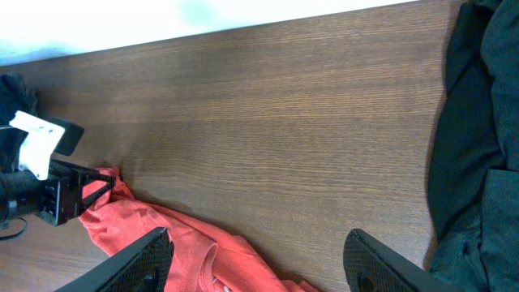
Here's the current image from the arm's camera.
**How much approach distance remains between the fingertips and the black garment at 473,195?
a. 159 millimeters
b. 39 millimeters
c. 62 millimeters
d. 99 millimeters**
a

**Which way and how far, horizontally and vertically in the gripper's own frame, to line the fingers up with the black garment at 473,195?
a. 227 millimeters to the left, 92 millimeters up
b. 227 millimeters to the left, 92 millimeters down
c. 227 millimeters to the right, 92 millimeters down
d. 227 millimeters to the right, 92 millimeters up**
c

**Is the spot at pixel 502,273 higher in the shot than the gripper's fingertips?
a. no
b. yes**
a

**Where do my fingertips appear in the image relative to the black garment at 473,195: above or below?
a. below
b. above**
a

